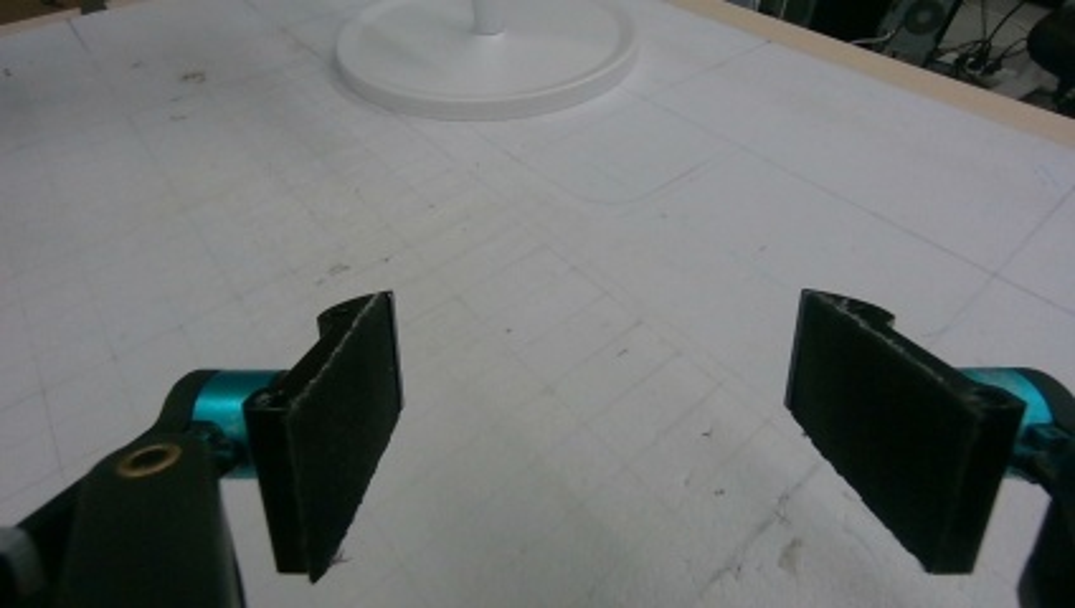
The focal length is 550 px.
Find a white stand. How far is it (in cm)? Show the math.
Location: (452, 59)
Endpoints: (338, 59), (632, 59)
Apparent size = 632 - 338 = 294 px
Real size ≈ 19.2 cm
Distance = focal length * real size / apparent size = 550 * 19.2 / 294 = 35.9 cm
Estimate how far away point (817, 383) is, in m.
0.097
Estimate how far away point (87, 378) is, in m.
0.203
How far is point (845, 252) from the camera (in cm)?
23.8
